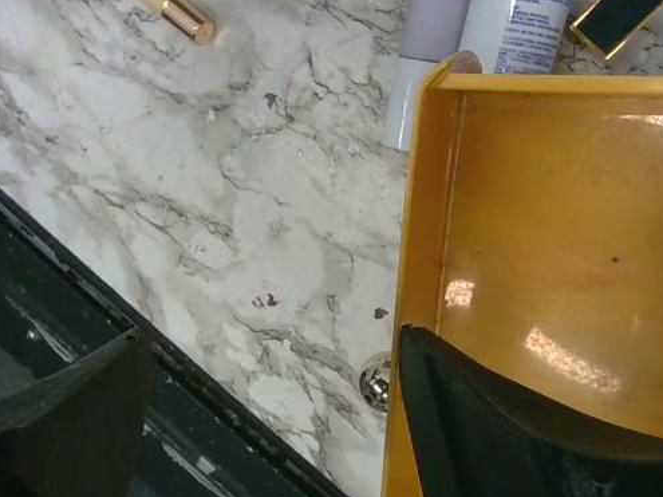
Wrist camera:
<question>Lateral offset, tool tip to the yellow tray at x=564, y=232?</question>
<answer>I'd say 4.0 in to the right.</answer>
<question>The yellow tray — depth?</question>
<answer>7.4 in.</answer>
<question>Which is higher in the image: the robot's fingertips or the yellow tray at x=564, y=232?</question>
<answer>In the image, the yellow tray at x=564, y=232 appears higher than the robot's fingertips.</answer>
